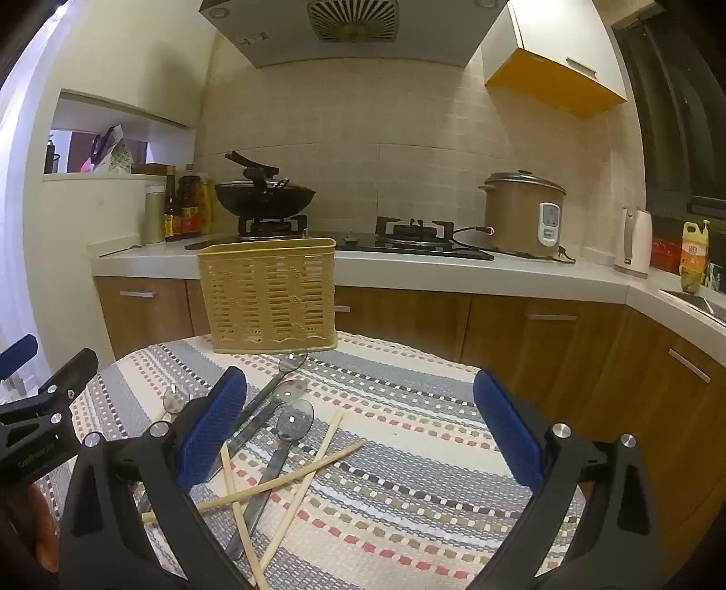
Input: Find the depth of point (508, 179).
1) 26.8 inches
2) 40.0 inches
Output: 1)
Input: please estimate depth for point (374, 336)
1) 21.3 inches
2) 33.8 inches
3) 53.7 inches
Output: 1)
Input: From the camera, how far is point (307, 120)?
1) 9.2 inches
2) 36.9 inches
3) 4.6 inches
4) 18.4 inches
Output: 2)
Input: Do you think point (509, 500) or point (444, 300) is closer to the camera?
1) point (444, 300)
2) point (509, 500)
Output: 2)
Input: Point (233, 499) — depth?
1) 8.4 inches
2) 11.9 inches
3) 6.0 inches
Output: 3)
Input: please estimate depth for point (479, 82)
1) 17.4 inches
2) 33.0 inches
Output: 2)
